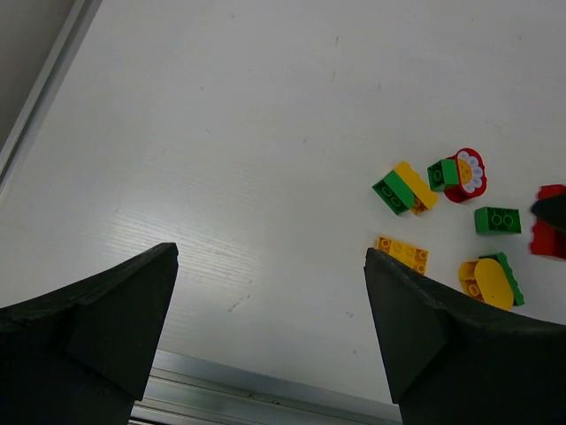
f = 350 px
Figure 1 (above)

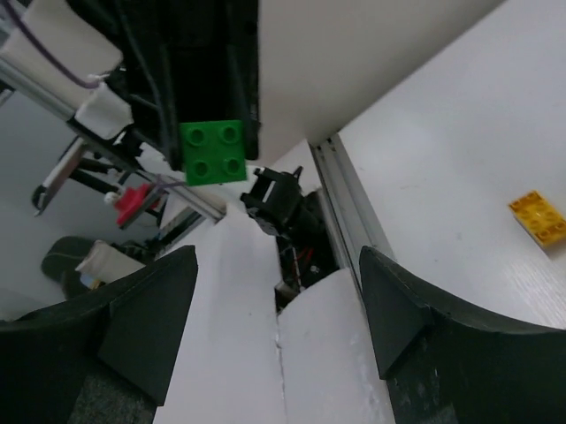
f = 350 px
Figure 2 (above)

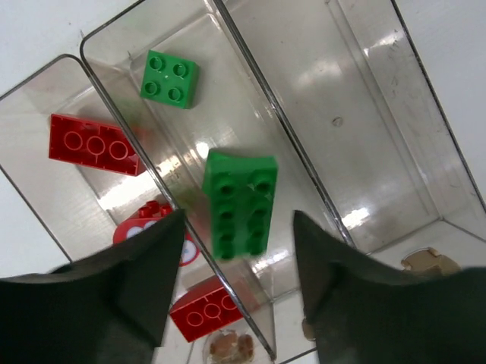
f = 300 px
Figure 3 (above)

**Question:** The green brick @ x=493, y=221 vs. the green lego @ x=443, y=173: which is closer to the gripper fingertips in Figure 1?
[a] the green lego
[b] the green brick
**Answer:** a

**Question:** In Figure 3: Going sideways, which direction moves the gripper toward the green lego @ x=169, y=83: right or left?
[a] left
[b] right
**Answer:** a

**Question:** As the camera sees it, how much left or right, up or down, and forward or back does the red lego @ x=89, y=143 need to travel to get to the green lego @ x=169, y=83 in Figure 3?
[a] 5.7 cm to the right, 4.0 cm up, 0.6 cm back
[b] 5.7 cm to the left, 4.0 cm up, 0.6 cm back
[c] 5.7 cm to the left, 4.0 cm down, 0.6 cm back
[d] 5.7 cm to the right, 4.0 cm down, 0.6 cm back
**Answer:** a

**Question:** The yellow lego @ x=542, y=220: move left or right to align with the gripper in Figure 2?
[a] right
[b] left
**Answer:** b

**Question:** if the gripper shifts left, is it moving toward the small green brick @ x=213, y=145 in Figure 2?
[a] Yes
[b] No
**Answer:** a

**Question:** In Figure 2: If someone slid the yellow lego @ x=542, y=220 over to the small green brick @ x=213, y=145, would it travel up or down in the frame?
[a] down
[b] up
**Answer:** b

